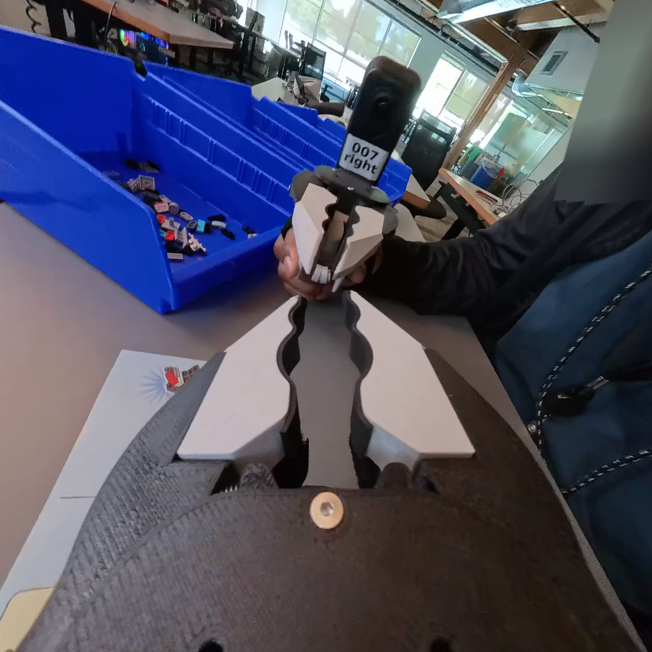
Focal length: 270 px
* **deeper object, the spot at pixel (364, 94) vs the spot at pixel (268, 225):** The spot at pixel (268, 225)
* **farther from viewpoint the spot at pixel (6, 390) vs the spot at pixel (505, 400):** The spot at pixel (505, 400)
* **estimated 3D distance, the spot at pixel (364, 94) to the spot at pixel (505, 400):** 36.8 cm
* **the spot at pixel (144, 53) depth (from camera):** 261.7 cm
* **depth order the spot at pixel (192, 304) vs the spot at pixel (447, 323) - farther:** The spot at pixel (447, 323)
